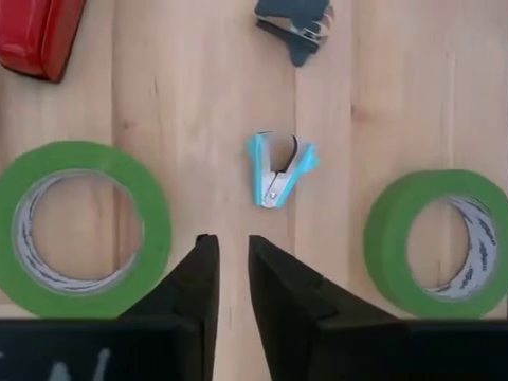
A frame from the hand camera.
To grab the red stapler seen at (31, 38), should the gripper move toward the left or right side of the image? left
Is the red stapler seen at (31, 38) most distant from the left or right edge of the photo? right
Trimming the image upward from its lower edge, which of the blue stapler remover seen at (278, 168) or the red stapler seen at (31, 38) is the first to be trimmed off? the blue stapler remover
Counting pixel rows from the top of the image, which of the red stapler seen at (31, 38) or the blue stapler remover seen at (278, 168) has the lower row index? the red stapler
